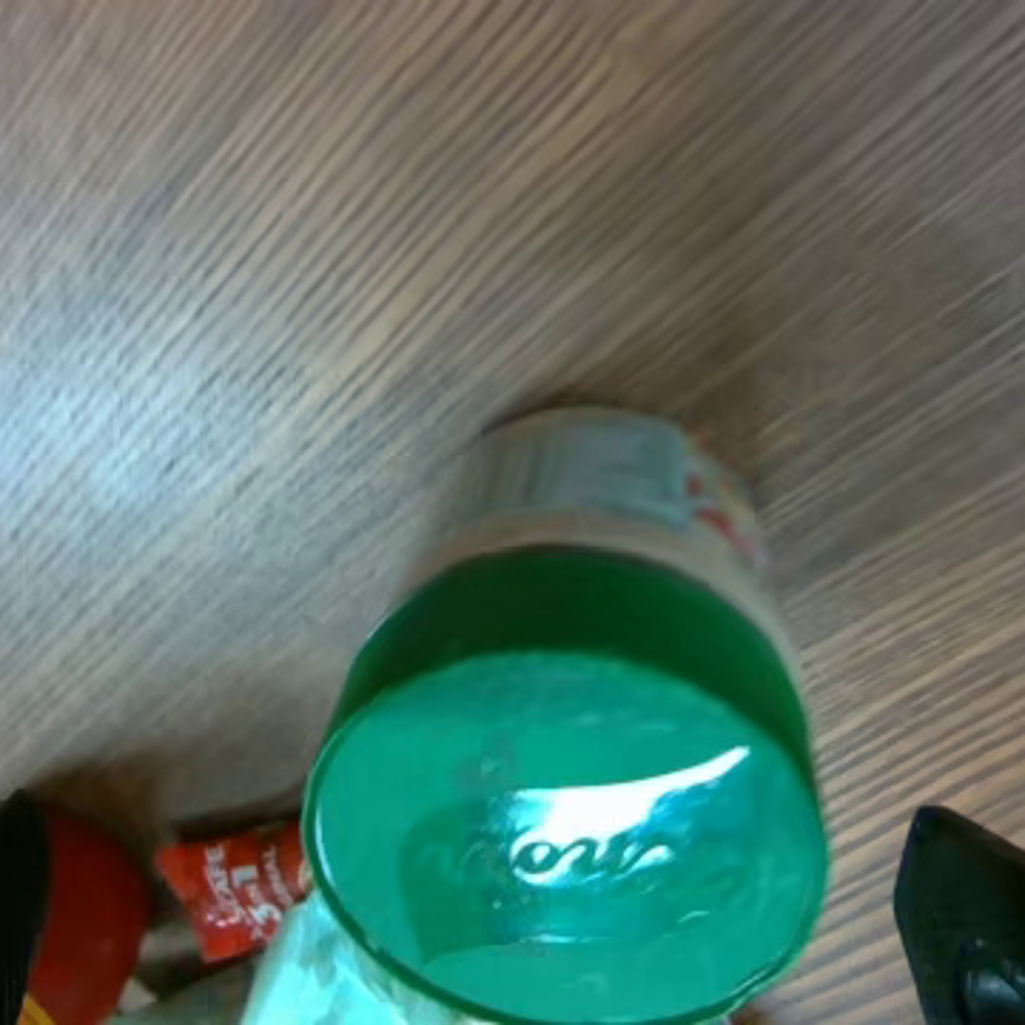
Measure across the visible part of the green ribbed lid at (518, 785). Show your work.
True size ≈ 5.9 cm
Endpoints: (311, 785), (812, 785)
Size in pixels = 812 − 311 = 501 px
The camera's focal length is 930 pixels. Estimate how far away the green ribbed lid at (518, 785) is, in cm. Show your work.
Distance from the camera = focal length × true size / size in pixels = 930 × 5.9 / 501 = 11.0 cm
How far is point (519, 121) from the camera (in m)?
0.155
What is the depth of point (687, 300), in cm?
16.4
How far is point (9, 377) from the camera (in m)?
0.194
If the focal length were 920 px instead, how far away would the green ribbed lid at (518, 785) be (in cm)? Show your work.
Distance from the camera = focal length × true size / size in pixels = 920 × 5.9 / 501 = 10.8 cm
